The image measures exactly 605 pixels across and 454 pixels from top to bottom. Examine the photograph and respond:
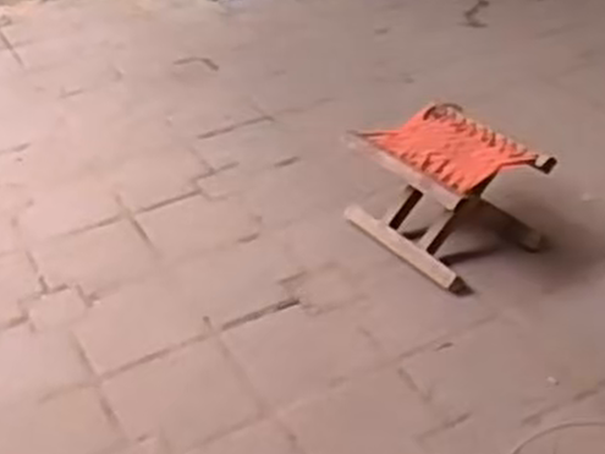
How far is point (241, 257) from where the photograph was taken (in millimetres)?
1654

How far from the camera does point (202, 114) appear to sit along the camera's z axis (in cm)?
213.0

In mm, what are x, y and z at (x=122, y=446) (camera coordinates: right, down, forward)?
(-251, 306, 1266)

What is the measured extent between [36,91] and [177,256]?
0.923 m

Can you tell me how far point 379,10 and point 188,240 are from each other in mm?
1237

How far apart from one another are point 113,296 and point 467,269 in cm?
61.1

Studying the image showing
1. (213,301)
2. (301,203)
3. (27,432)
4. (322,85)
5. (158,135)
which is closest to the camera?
(27,432)

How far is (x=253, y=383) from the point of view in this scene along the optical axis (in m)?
1.357

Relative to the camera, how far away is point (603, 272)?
154.4 cm

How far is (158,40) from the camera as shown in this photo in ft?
8.420

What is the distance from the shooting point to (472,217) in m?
1.604

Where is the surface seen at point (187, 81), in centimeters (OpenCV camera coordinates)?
(-29.5, -37.3, 233.3)

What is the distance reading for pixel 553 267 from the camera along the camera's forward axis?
5.129ft

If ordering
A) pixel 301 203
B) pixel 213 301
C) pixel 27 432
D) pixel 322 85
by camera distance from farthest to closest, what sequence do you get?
pixel 322 85
pixel 301 203
pixel 213 301
pixel 27 432

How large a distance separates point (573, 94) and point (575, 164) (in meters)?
0.369

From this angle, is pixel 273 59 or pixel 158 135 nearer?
pixel 158 135

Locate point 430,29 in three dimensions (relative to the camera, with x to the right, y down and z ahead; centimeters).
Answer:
(35.5, -54.5, 254.4)

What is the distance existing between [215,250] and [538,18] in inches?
53.67

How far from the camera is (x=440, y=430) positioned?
1.278 meters

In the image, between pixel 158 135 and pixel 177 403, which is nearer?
pixel 177 403

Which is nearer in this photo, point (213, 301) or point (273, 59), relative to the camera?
point (213, 301)

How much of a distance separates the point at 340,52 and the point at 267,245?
915mm

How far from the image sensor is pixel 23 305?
5.130ft
